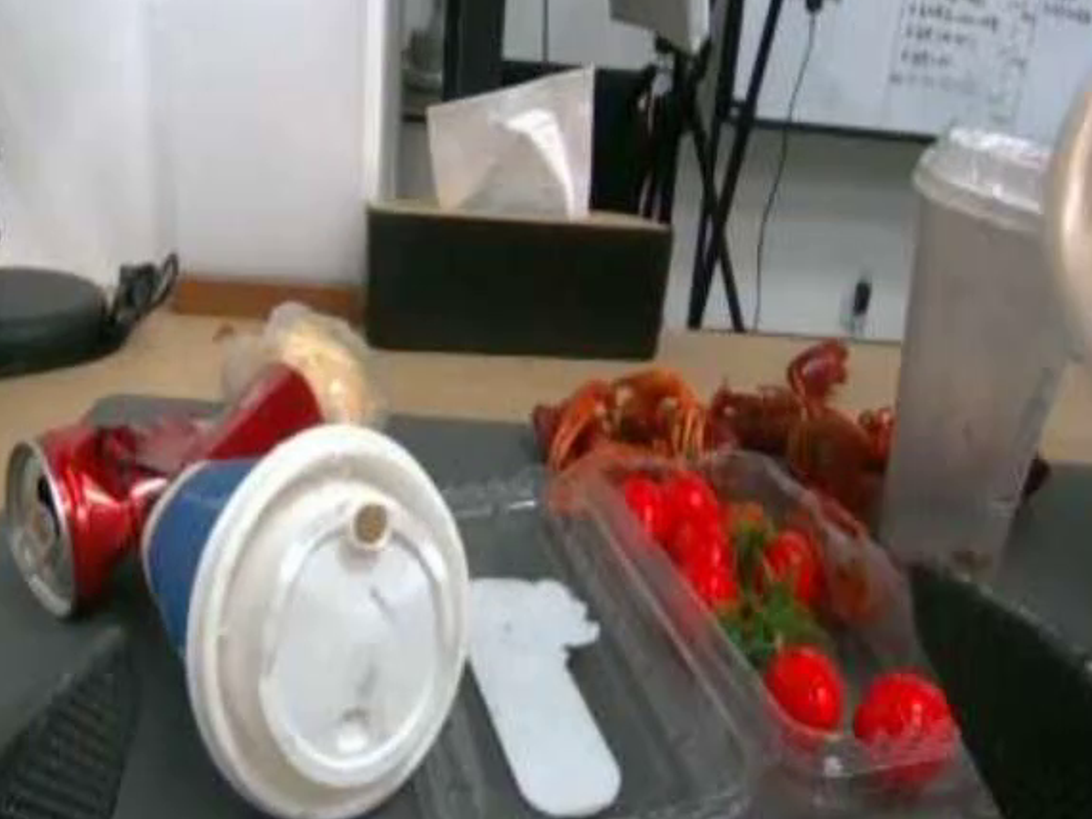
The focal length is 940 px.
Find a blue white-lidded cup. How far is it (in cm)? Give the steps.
Pixel: (299, 613)
Endpoints: (182, 665), (470, 586)
Span in pixels = √((470 − 182)² + (665 − 586)²) = 299 px
Physical span ≈ 8.9 cm
Depth = focal length × physical span ÷ span in pixels = 940 × 8.9 ÷ 299 = 28.0 cm
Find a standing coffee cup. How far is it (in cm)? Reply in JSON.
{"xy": [980, 354], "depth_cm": 42.1}
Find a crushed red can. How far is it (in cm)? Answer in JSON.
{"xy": [98, 486], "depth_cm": 35.7}
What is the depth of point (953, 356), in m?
0.429
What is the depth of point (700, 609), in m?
0.339
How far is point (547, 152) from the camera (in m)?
0.696
